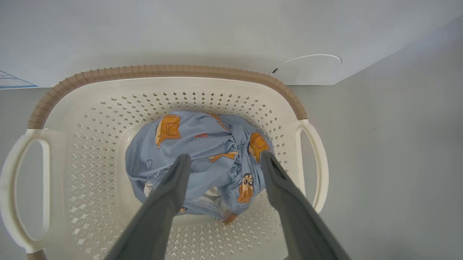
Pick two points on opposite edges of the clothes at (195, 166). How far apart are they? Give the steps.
True span ~ 15.7 cm
Edge pixels: (187, 214), (206, 113)
Apparent span = sqrt((206 - 187)**2 + (214 - 113)**2) = 103 px
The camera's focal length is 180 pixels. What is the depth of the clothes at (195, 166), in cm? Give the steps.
Depth = focal length * true span / apparent span = 180 * 15.7 / 103 = 27.4 cm
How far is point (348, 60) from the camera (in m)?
0.272
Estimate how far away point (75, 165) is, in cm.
21.1
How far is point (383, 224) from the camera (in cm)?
37.1
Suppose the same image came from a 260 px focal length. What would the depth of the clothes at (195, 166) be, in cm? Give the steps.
Depth = focal length * true span / apparent span = 260 * 15.7 / 103 = 39.6 cm
